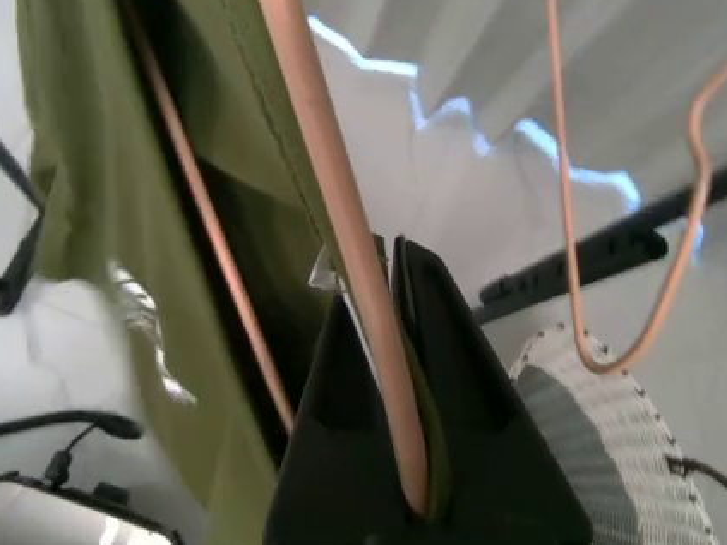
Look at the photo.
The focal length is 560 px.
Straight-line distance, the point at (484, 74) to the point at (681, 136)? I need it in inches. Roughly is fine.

17

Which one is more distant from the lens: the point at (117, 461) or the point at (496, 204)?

point at (496, 204)

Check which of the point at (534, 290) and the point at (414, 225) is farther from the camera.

point at (414, 225)

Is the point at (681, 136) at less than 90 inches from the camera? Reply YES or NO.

YES

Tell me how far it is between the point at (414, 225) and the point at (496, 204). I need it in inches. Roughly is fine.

8

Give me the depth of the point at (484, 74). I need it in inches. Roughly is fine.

46

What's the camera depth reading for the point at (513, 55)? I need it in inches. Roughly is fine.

44

